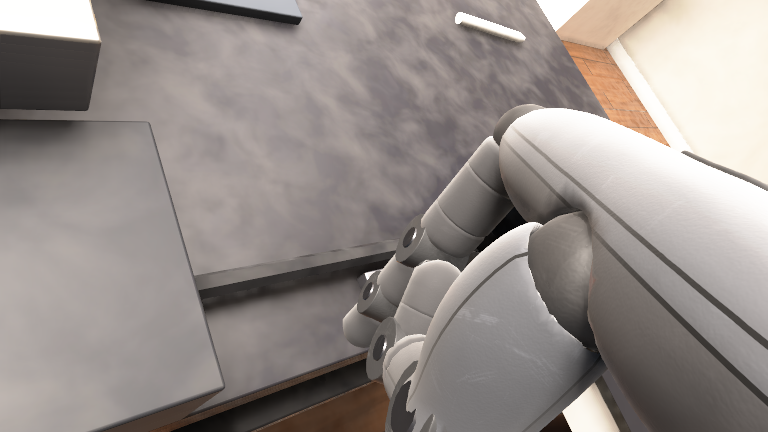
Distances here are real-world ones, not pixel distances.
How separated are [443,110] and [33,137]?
431mm

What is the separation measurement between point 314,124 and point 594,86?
2979 millimetres

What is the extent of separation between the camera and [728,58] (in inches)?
117.32

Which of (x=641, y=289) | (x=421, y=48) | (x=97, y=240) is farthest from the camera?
(x=421, y=48)

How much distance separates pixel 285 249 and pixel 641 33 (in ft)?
12.06

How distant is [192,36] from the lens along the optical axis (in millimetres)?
426

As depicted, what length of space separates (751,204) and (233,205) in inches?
13.47

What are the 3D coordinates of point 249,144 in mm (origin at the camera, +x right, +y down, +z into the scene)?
(-109, -58, 404)

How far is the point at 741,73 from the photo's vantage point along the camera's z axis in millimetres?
2940

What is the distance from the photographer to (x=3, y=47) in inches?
7.83

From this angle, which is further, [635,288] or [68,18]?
[68,18]

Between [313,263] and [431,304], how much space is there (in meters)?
0.23

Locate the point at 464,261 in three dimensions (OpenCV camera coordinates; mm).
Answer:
(25, 14, 152)

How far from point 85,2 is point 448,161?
38.2 cm

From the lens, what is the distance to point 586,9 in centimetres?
287.3

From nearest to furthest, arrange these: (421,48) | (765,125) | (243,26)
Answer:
(243,26), (421,48), (765,125)

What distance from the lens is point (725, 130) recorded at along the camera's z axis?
303.0 cm

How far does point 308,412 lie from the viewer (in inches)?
43.73

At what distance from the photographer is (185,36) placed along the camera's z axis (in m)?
0.42

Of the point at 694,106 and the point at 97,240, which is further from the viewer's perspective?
the point at 694,106

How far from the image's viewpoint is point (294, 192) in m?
0.41

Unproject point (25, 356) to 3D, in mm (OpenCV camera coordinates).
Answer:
(-139, 55, 194)

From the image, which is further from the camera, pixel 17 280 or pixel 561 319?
pixel 17 280
